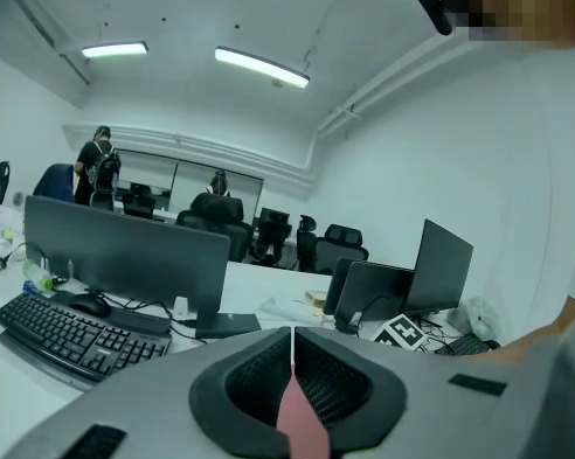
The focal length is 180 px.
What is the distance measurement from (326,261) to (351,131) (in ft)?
7.76

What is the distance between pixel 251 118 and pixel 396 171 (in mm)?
2697

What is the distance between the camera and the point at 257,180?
360.0 centimetres

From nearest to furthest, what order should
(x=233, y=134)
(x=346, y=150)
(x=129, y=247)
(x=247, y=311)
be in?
(x=129, y=247), (x=247, y=311), (x=346, y=150), (x=233, y=134)

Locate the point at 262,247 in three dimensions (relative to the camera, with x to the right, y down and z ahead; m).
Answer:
(-0.399, 0.276, 2.774)

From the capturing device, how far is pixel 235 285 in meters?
0.77

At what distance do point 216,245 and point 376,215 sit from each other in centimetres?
185.5

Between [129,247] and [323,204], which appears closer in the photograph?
[129,247]

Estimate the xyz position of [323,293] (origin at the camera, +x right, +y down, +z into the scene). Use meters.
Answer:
(0.168, 0.303, 0.790)

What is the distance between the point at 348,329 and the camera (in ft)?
1.79

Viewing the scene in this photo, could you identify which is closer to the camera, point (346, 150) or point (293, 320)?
point (293, 320)

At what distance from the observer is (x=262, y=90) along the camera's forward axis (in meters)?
2.69

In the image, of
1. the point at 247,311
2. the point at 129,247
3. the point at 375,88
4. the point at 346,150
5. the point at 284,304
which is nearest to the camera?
the point at 129,247

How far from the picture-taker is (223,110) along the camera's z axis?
289.3 cm

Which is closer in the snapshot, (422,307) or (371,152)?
(422,307)

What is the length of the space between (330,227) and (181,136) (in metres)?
2.76

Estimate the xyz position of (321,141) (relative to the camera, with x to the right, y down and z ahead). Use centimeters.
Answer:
(69.4, -179.9, 340.1)

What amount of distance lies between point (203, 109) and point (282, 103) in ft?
4.77

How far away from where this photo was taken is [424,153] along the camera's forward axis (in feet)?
4.51

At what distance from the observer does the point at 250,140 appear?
10.141ft

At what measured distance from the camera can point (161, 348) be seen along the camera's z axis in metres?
0.26

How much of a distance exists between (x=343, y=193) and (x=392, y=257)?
4.412 feet

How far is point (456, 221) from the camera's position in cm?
102.4
